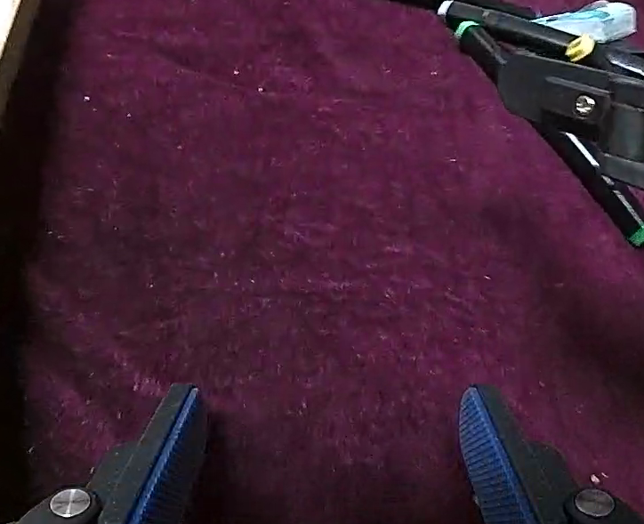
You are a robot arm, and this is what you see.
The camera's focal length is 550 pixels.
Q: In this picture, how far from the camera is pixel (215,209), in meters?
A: 0.172 meters, roughly.
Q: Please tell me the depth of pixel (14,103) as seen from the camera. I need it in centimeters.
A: 17.1 centimeters or so.
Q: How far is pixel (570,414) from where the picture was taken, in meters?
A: Somewhere near 0.167 meters.
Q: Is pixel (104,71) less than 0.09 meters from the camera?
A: No
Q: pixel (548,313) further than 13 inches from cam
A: No
